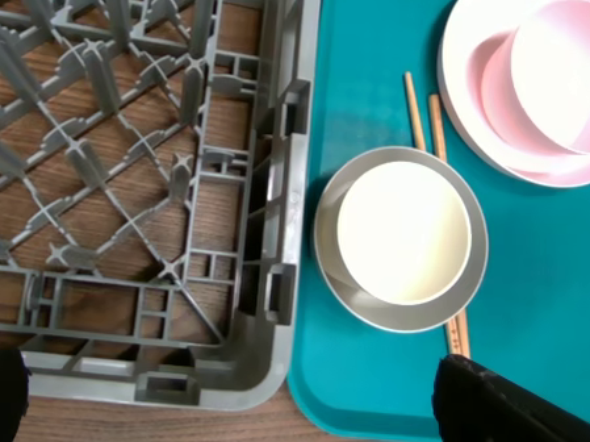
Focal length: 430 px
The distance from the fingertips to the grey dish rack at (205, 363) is 15 centimeters.
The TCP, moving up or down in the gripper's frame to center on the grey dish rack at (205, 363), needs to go 11 centimeters down.
